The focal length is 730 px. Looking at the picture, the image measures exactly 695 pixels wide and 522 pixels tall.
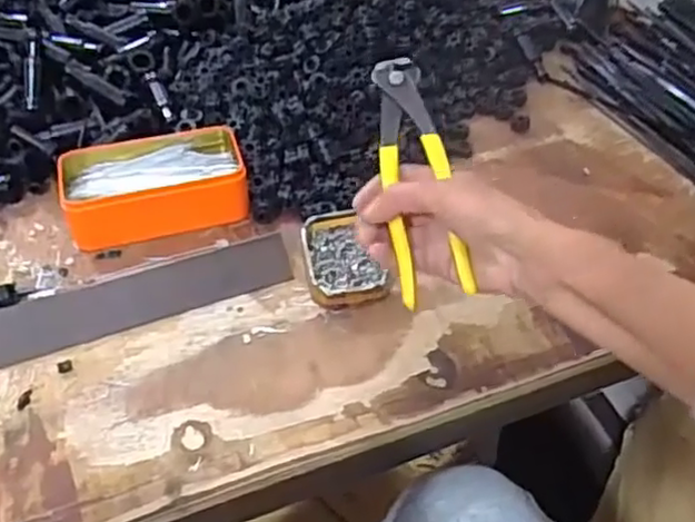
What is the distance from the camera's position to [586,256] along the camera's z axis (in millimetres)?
400

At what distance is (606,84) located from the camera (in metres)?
0.73

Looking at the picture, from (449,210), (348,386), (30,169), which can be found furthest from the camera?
(30,169)

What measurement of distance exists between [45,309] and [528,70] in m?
0.51

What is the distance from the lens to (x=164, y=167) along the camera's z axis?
0.63 metres

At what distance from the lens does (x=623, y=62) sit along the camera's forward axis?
75.1 cm

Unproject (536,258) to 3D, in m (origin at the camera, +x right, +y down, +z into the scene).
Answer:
(0.108, -0.001, 0.411)

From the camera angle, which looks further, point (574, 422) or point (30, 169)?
point (574, 422)

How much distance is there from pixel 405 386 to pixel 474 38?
42.3 cm

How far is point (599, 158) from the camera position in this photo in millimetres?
657

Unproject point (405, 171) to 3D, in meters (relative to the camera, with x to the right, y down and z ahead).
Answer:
(0.038, -0.058, 0.479)

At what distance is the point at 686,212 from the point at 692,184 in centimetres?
5.0

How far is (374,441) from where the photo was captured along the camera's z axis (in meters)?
0.47

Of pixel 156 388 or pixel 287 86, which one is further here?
pixel 287 86

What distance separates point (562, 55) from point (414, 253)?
413 mm

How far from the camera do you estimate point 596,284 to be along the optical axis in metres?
0.40

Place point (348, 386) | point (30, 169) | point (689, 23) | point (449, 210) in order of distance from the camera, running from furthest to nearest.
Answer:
1. point (689, 23)
2. point (30, 169)
3. point (348, 386)
4. point (449, 210)

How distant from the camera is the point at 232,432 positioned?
476 millimetres

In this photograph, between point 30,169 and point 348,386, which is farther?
point 30,169

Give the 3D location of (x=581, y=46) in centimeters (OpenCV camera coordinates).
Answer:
(25.3, -23.2, 77.7)

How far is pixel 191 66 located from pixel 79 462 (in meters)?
0.39

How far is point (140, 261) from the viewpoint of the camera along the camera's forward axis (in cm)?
59.7

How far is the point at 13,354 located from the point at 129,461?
124mm
